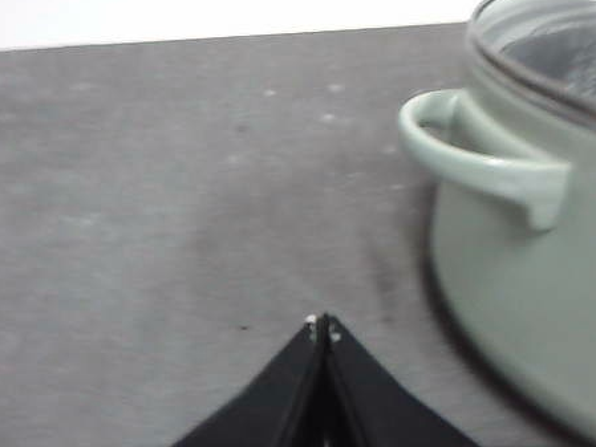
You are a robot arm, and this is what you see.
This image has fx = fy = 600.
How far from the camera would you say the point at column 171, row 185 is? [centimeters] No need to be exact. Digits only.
43
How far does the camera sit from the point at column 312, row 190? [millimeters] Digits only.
421
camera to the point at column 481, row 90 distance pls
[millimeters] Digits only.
225
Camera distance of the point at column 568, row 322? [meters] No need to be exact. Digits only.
0.21
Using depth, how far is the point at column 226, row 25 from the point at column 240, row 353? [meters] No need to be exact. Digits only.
0.54
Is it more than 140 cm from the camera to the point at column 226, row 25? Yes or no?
no
